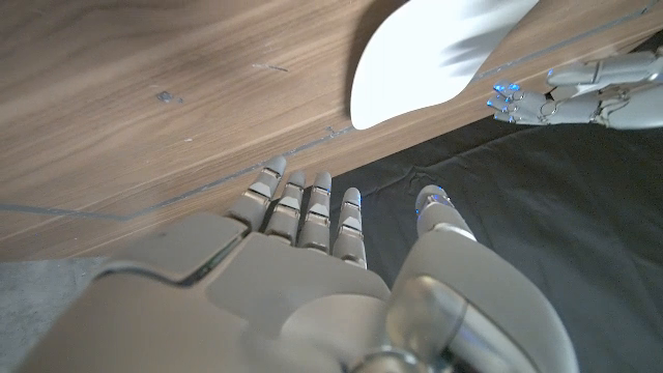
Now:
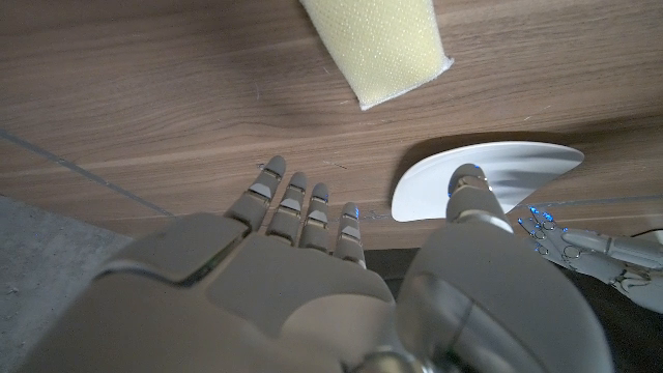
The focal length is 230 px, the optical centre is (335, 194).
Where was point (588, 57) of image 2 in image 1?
out of view
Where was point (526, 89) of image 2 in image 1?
out of view
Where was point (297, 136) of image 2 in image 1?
[199, 22]
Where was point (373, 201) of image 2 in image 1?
[328, 114]
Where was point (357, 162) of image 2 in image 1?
[299, 55]
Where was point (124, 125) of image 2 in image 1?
out of view
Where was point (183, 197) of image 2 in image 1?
[72, 181]
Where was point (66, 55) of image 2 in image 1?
out of view
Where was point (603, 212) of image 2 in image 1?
[541, 66]
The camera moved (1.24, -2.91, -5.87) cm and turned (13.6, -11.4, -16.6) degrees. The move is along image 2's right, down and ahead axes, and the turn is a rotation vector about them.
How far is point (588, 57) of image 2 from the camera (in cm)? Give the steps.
Same point in image 1: out of view, so can't triangulate
Depth ≈ 19.0 cm
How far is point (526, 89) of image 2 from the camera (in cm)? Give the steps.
Same point in image 1: out of view, so can't triangulate
Depth ≈ 21.7 cm
